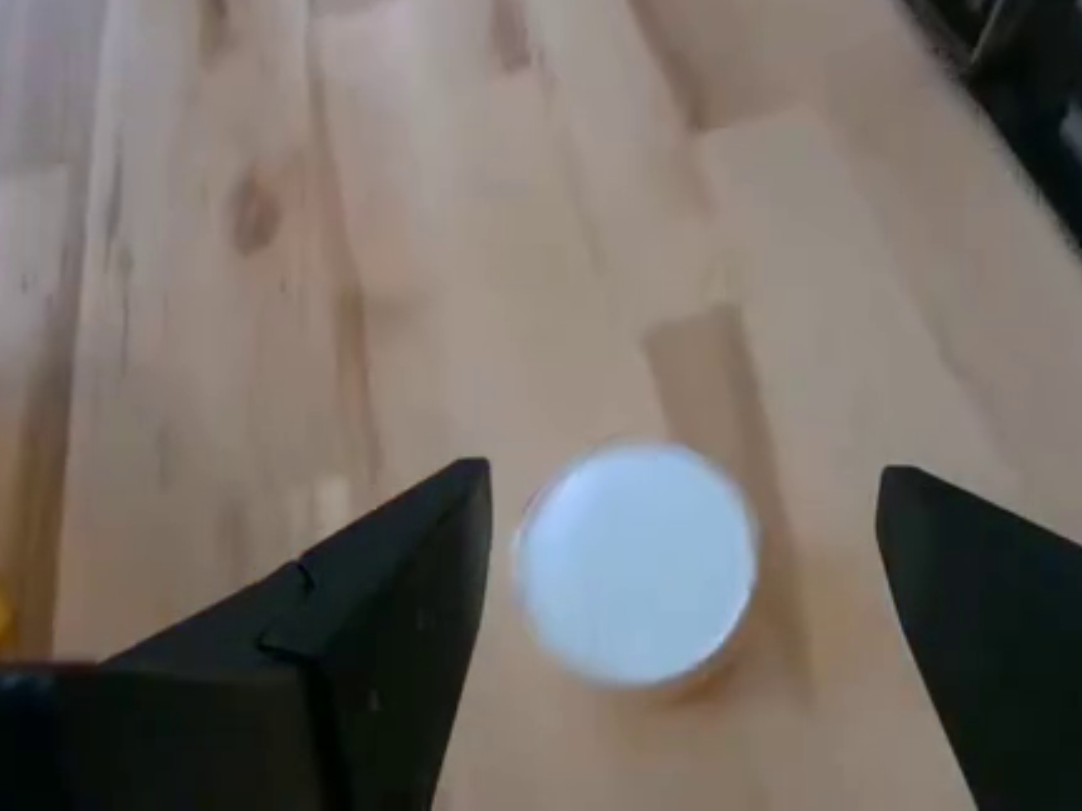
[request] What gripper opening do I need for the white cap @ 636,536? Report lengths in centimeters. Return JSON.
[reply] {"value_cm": 4.5}
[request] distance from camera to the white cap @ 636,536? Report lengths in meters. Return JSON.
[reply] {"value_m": 0.149}
